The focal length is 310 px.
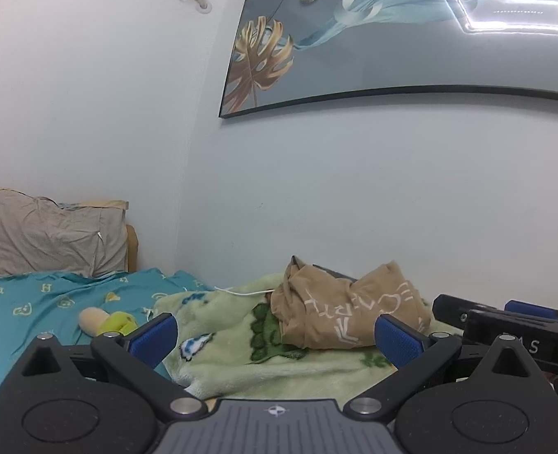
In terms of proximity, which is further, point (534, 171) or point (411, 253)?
point (411, 253)

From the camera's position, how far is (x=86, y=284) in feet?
3.291

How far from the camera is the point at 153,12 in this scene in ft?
4.175

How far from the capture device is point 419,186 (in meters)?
0.665

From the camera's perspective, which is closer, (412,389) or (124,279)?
(412,389)

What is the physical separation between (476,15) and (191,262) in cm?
151.5

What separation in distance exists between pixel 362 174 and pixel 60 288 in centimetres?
105.3

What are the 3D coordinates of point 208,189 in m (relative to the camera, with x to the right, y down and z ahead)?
(-0.326, -0.172, 1.386)

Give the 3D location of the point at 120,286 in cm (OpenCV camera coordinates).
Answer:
(-61.0, 22.3, 105.3)

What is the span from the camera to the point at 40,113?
1.033 metres

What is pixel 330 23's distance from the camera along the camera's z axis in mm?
850

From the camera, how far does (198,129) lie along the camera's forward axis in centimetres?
150.2

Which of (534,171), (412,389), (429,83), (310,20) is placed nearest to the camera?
(412,389)

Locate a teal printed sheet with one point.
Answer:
[7,327]

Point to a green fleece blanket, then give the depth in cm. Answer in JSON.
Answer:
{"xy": [233, 351], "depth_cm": 46.7}

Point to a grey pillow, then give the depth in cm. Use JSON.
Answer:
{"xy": [52, 236], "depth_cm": 99.5}

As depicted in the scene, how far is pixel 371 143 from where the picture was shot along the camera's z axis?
765 millimetres

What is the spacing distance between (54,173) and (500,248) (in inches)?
64.85

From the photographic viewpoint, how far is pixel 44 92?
3.345 feet

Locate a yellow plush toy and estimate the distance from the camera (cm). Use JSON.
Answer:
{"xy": [109, 320], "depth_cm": 65.9}

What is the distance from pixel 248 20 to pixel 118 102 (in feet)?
2.446

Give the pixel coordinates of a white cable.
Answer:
(245, 292)
